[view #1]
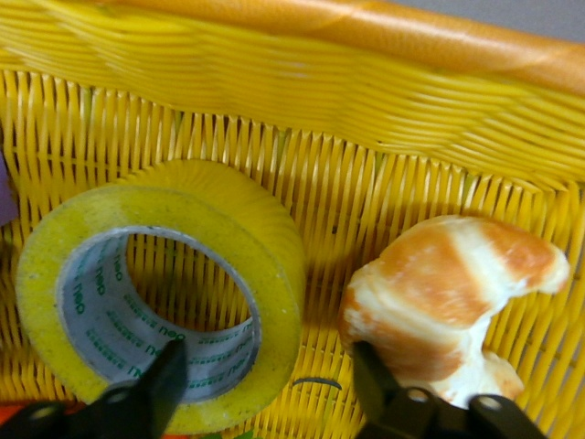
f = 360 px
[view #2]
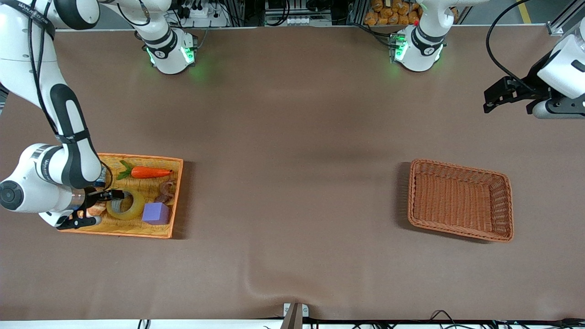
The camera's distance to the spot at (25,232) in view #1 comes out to 18.0 cm.
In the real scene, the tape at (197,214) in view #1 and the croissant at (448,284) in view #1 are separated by 9.2 cm, point to point.
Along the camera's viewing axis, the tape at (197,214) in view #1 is 12.0 cm out.
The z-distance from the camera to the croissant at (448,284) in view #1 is 12.7 cm.
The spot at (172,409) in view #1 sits 13.5 cm from the camera.
